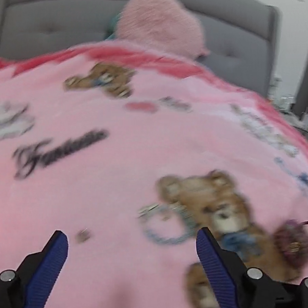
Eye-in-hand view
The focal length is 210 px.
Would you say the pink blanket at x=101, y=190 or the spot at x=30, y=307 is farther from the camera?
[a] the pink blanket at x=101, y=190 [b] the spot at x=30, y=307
a
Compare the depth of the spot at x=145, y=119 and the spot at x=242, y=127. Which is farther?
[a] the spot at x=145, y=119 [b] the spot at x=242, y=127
b
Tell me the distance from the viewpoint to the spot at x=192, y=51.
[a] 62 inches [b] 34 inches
b
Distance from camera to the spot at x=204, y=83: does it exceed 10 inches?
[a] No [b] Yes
b
